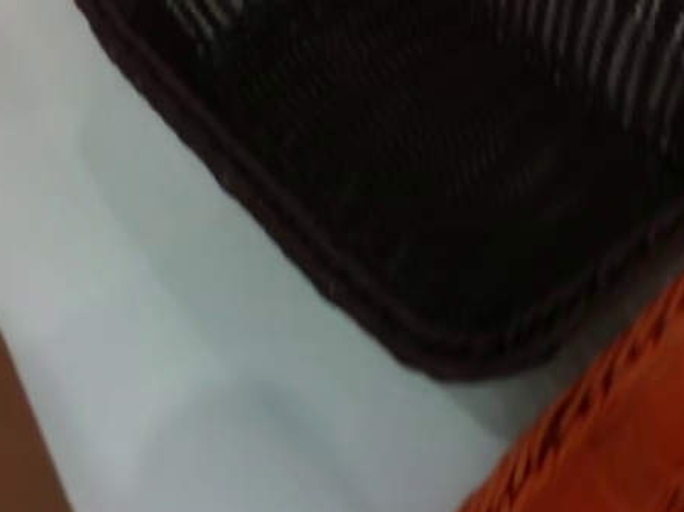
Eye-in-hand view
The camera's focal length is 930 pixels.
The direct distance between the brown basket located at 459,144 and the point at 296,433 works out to 15.8 cm.
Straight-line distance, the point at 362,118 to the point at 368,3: 7.7 cm.
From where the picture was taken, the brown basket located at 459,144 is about 44.6 cm away.
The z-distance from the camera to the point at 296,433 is 39.3 cm.
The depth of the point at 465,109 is 45.6 cm.
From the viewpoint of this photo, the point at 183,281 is 44.0 cm away.
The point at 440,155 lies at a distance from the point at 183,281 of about 13.6 cm.
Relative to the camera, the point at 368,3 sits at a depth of 50.2 cm.
